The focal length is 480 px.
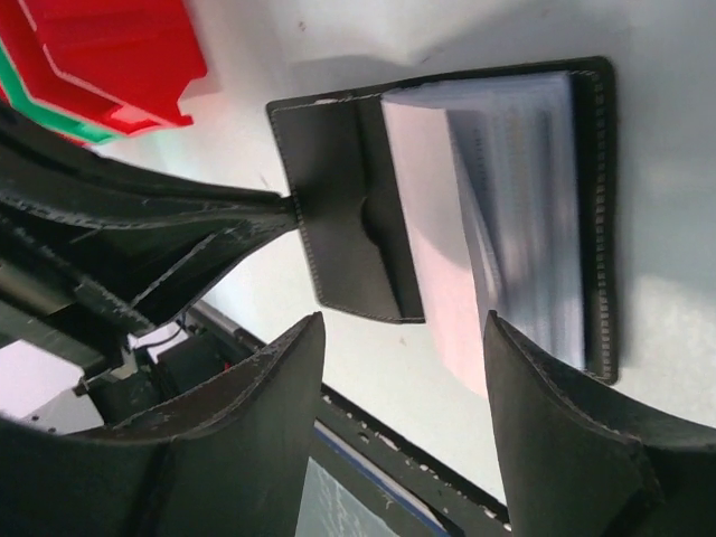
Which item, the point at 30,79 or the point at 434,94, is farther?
the point at 30,79

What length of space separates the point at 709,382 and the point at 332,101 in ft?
0.54

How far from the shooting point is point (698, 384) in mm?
136

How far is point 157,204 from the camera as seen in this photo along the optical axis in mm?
195

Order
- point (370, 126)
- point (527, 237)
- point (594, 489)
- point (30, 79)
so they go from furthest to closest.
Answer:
point (30, 79)
point (370, 126)
point (527, 237)
point (594, 489)

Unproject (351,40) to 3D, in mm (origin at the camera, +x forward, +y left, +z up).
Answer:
(192, 2, 90)

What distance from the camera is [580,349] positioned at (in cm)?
15.4

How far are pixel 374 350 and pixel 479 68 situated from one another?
188 mm

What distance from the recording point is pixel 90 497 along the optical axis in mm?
47

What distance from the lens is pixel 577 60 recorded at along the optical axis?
0.12 m

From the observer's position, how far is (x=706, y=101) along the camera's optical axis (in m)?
0.10

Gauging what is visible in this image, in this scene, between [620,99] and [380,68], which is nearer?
[620,99]

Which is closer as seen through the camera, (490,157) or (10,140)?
(490,157)

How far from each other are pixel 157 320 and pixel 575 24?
0.20 m

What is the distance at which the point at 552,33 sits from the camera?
127 millimetres

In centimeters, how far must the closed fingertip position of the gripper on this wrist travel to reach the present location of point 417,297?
5.7

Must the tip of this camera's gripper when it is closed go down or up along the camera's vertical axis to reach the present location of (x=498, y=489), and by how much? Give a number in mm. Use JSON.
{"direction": "down", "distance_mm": 103}

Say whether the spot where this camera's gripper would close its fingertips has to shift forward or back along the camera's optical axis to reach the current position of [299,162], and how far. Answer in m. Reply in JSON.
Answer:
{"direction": "forward", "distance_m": 0.077}

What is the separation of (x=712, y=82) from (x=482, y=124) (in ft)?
0.17

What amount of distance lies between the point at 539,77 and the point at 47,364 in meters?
0.85

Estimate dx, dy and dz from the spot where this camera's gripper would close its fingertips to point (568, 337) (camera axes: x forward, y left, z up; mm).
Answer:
(3, -55, -6)

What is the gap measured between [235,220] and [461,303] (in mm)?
115

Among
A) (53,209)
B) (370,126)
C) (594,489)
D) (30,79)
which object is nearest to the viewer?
(594,489)

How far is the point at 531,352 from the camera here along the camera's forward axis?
0.343 feet

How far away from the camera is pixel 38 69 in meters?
0.34

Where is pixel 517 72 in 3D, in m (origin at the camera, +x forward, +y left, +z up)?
(0.139, -0.047, 0.058)

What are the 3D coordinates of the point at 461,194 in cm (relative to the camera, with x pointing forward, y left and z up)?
(13.2, -2.9, 2.1)
